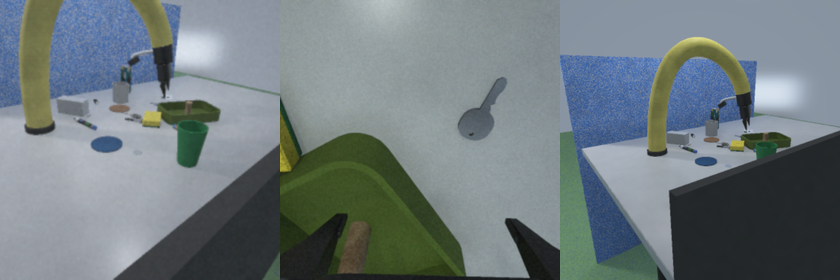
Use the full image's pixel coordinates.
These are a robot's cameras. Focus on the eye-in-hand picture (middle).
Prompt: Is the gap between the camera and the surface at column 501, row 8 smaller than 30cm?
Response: Yep

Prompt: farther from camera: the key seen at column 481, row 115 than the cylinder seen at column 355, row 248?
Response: Nope

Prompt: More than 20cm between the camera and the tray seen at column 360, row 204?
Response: Yep

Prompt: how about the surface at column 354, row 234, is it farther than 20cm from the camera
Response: Yep

